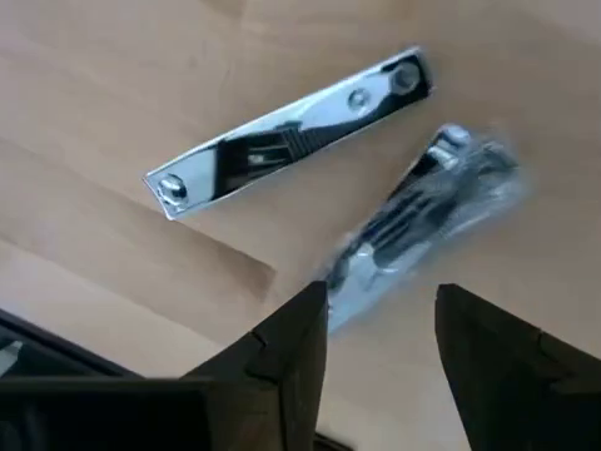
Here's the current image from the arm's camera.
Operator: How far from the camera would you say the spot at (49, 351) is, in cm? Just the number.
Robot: 19.6
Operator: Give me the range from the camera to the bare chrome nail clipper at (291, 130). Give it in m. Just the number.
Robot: 0.102
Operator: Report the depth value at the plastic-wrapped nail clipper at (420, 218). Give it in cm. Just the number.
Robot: 10.4
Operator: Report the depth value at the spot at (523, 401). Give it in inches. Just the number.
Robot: 2.4
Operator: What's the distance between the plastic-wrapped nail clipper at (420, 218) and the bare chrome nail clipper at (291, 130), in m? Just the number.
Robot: 0.040
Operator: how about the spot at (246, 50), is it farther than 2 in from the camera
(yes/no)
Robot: yes
